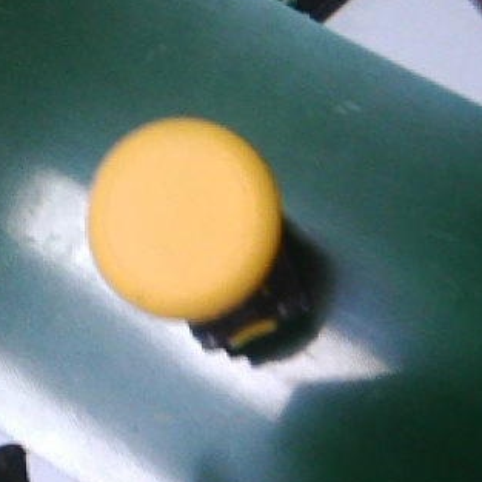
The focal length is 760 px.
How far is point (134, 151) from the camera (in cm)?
14.1
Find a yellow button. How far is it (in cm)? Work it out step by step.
Location: (187, 200)
Edge pixels: (170, 315), (201, 121)
Size in the image = sqrt((201 - 170)^2 + (315 - 121)^2) = 196 px
Real size: about 3.7 cm
Distance from the camera = focal length * real size / size in the image = 760 * 3.7 / 196 = 14.3 cm
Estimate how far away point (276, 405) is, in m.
0.209
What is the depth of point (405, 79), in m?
0.217
